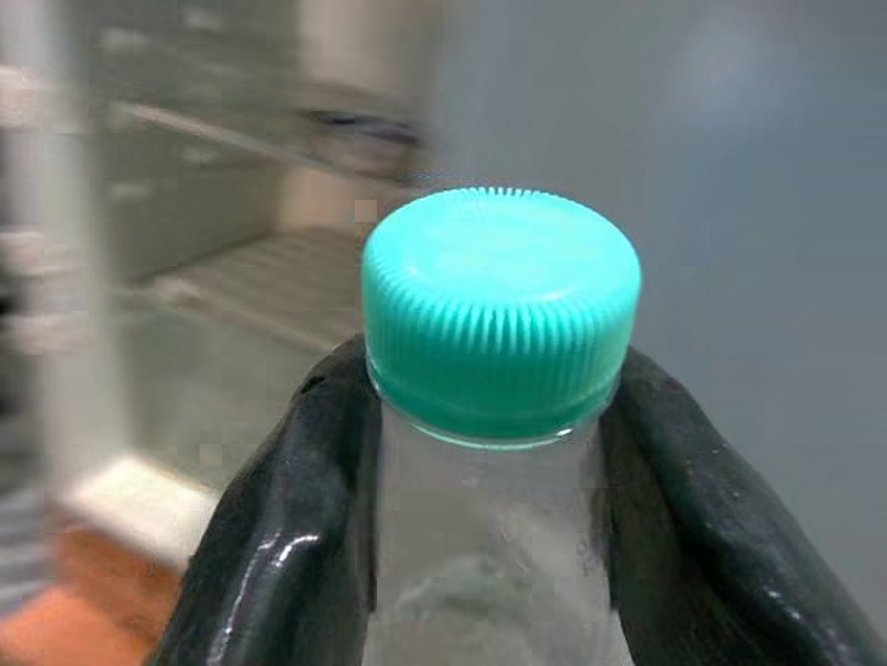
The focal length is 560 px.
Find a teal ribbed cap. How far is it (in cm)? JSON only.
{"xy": [501, 292], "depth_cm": 6.0}
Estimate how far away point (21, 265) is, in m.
0.458
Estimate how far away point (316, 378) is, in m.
0.071
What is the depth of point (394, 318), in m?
0.064
